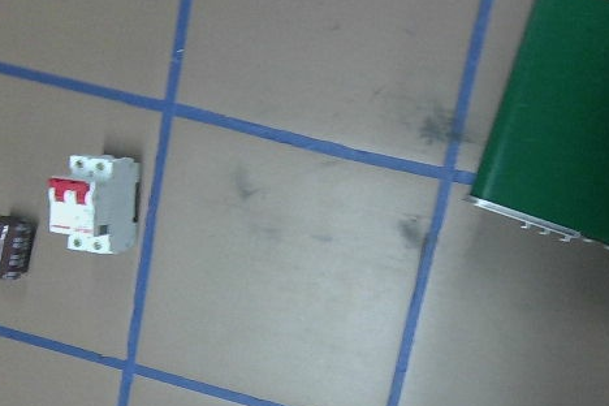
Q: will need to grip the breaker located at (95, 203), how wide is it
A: Just about 7 cm.
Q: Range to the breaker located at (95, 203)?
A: 47 cm.
